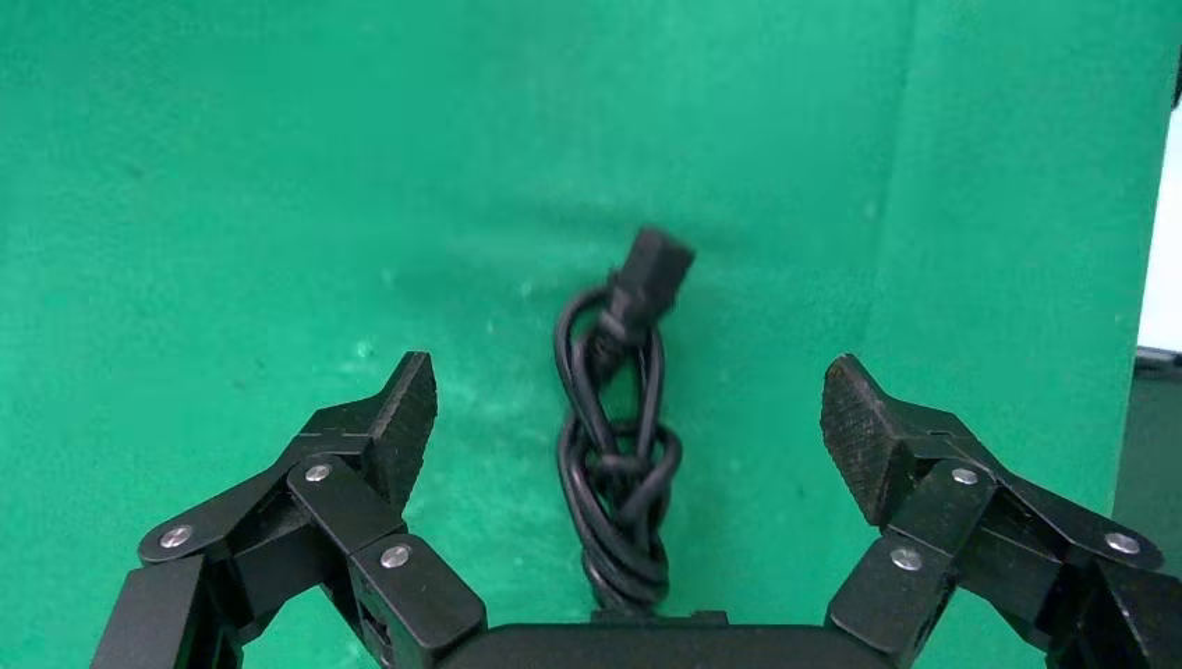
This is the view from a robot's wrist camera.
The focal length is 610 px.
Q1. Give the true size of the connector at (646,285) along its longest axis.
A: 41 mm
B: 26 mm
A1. A

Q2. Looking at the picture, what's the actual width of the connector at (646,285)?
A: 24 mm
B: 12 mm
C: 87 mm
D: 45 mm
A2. A

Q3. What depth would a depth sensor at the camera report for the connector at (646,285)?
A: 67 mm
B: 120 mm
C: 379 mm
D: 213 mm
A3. D

